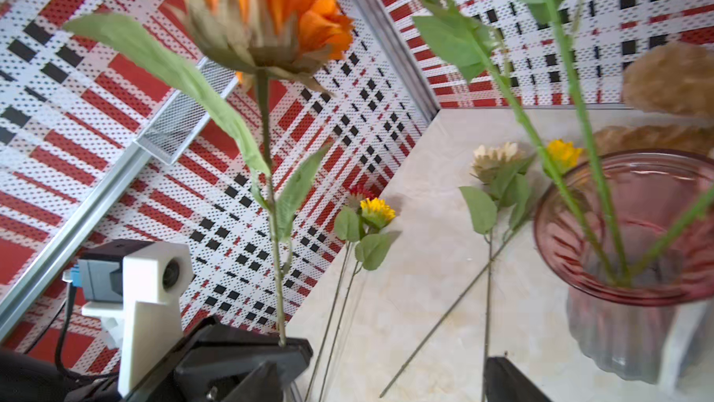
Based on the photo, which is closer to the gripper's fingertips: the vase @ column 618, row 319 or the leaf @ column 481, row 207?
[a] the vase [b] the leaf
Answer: a
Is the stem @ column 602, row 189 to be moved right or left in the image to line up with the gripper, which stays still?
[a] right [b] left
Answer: b
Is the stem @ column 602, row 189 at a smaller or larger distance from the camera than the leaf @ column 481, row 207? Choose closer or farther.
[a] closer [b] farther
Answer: a
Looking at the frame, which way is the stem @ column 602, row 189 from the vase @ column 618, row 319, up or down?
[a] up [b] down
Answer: a
